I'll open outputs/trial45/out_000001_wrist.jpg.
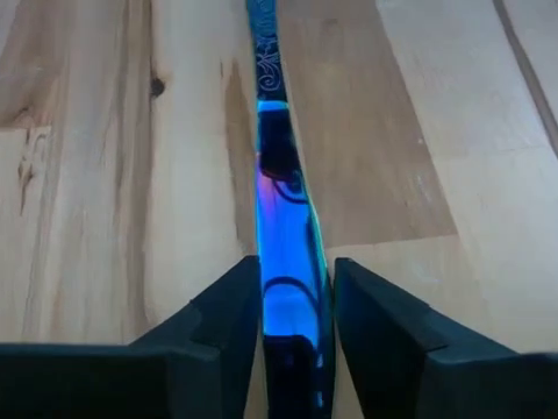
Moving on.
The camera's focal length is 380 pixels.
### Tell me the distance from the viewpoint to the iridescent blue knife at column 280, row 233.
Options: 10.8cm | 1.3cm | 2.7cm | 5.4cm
10.8cm

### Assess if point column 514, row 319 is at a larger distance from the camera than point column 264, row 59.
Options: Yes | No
No

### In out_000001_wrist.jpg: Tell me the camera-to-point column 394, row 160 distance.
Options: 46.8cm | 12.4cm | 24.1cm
12.4cm

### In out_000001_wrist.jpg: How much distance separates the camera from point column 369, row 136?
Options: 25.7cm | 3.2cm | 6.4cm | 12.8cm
12.8cm

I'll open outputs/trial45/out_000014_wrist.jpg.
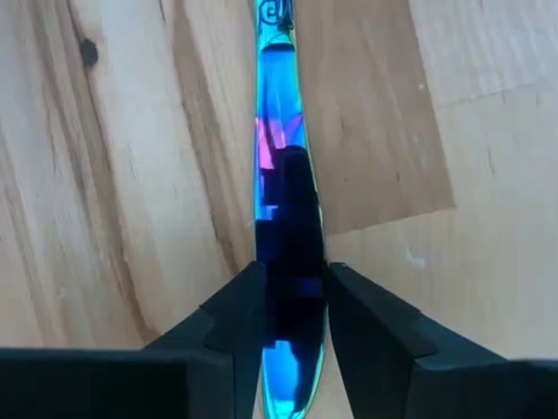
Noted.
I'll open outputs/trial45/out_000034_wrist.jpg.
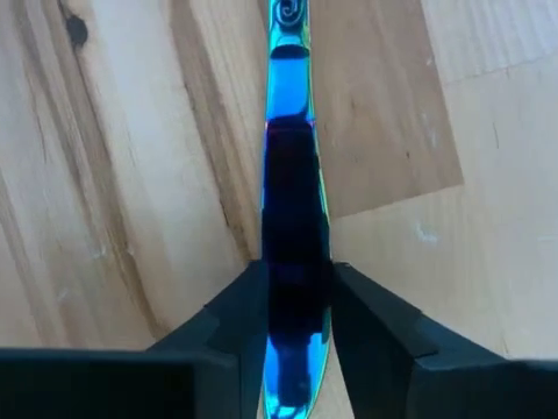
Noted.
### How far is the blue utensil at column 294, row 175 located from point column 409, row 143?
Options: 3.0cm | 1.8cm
3.0cm

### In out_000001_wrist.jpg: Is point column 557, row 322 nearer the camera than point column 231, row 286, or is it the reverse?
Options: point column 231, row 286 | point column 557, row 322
point column 231, row 286

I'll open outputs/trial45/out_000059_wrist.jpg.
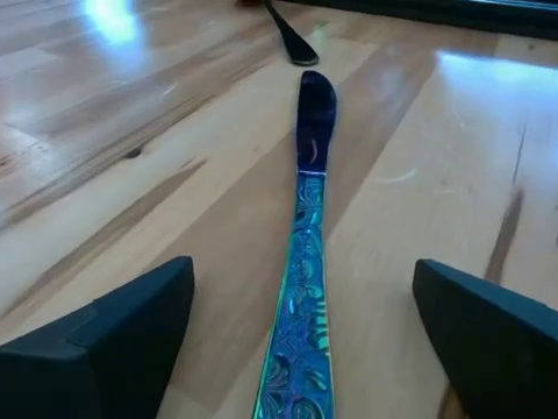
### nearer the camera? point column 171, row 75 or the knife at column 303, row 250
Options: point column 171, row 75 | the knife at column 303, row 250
the knife at column 303, row 250

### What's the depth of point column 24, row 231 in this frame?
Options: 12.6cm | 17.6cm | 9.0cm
12.6cm

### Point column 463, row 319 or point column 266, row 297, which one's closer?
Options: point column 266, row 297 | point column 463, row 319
point column 463, row 319

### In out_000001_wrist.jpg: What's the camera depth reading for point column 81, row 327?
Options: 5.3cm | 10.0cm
10.0cm

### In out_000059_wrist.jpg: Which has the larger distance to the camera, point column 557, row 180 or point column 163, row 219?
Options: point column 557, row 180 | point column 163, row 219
point column 557, row 180

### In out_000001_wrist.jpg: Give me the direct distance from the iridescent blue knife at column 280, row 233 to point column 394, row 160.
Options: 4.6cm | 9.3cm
4.6cm

